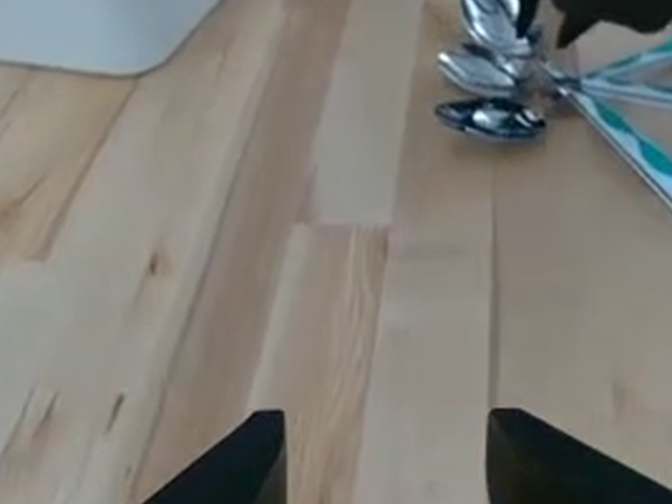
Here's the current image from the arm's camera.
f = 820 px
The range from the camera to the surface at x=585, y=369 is 30.2 cm.
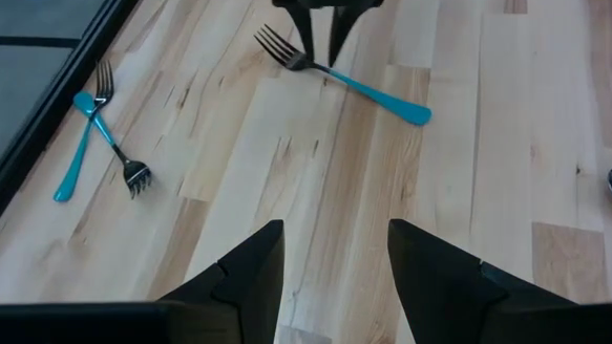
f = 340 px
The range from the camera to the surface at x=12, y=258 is 32.6 cm.
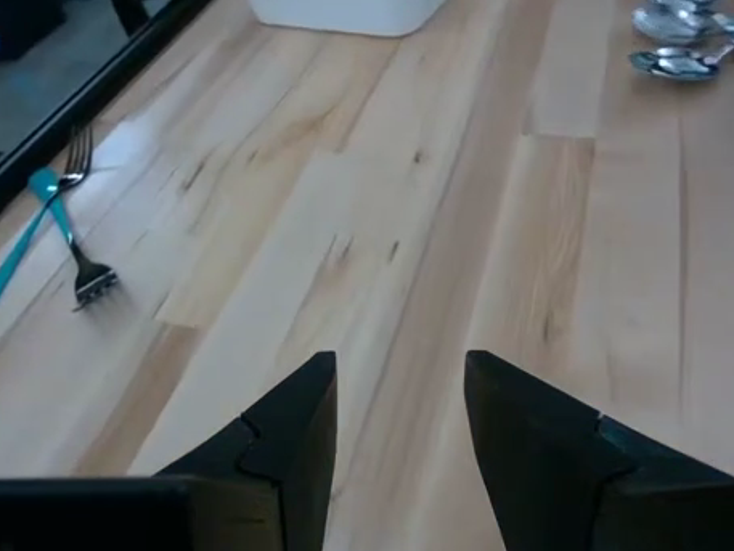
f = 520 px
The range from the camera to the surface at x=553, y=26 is 40.3 cm.
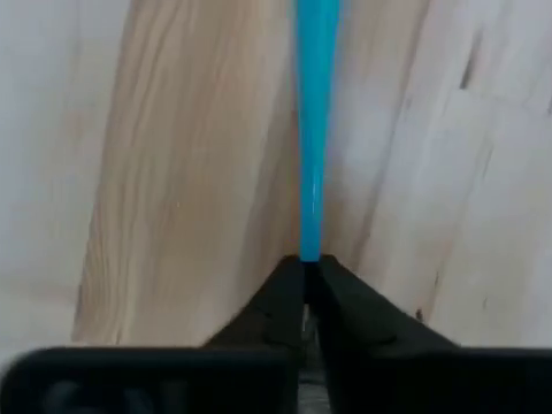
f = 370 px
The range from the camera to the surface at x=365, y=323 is 6.7 cm.
